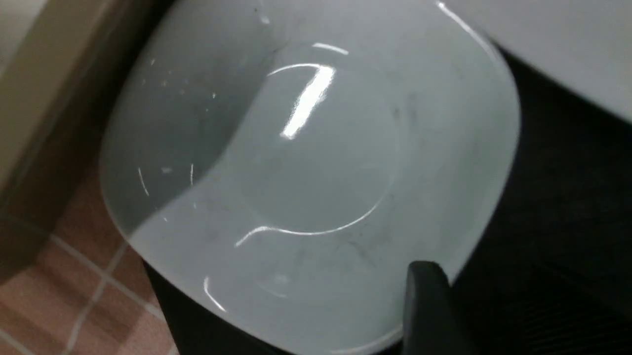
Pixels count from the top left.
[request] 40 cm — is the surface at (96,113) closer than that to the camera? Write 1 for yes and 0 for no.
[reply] 1
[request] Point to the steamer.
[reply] No steamer in view, so I can't say.
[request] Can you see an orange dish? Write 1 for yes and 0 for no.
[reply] 0
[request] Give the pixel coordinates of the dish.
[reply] (306,162)
